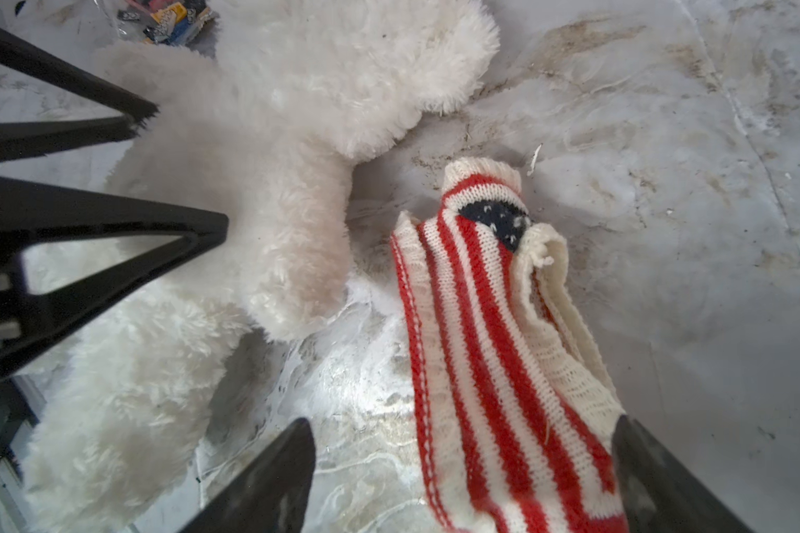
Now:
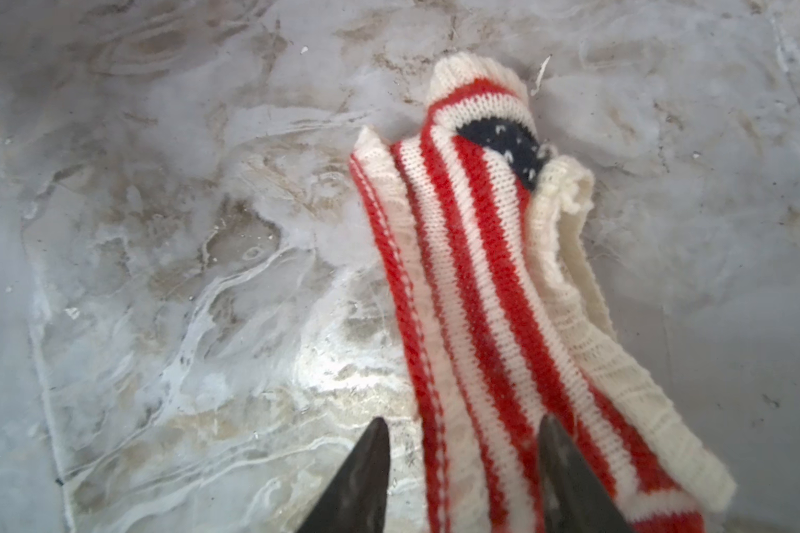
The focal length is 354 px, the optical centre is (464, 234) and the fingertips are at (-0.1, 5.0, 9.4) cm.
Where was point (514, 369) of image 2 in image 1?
[501, 387]
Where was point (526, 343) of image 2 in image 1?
[508, 366]
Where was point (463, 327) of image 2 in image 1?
[464, 355]
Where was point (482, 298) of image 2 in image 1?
[477, 333]
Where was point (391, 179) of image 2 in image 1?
[415, 248]
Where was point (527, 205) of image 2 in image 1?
[511, 261]
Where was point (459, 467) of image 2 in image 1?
[442, 454]
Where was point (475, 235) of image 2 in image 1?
[472, 285]
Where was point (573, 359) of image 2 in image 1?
[549, 381]
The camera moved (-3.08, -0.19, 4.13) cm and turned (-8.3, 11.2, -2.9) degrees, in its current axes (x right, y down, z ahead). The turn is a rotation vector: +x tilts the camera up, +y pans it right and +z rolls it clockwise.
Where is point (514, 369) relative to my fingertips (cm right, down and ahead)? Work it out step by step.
In image 1: (501, 387)
Lens distortion: small
Corrected for the turn = (501, 387) rotated by (8.3, -11.2, 2.9) degrees = (425, 329)
Disparity in x = 425 - 514 = -89 px
Pixels from centre = 425 - 464 = -39 px
Depth = (focal length · move right - pixels from centre · move ahead) / disparity = (354 · (-3.08) - (-39) · 4.13) / (-89) = (-1090.32 - (-161.07)) / (-89) = -929.25 / (-89) = 10.4 cm
Right of the camera ≈ 1.5 cm
Down from the camera ≈ 3.7 cm
From the fingertips = (right, down, depth) - fingertips = (1.5, 3.7, 10.4) - (-0.1, 5.0, 9.4) = (1.6, -1.3, 1.0) cm
Would closing now pinch that exact spot? maybe
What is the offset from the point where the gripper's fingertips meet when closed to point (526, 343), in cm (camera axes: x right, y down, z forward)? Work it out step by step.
In image 1: (508, 366)
Lens distortion: small
Corrected for the turn = (508, 366) rotated by (8.3, -11.2, 2.9) degrees = (433, 310)
Disparity in x = 433 - 526 = -93 px
Pixels from centre = 433 - 464 = -31 px
Depth = (focal length · move right - pixels from centre · move ahead) / disparity = (354 · (-3.08) - (-31) · 4.13) / (-93) = (-1090.32 - (-128.03)) / (-93) = -962.29 / (-93) = 10.3 cm
Right of the camera ≈ 1.8 cm
Down from the camera ≈ 3.0 cm
From the fingertips = (right, down, depth) - fingertips = (1.8, 3.0, 10.3) - (-0.1, 5.0, 9.4) = (1.9, -2.0, 0.9) cm
Would closing now pinch that exact spot? no
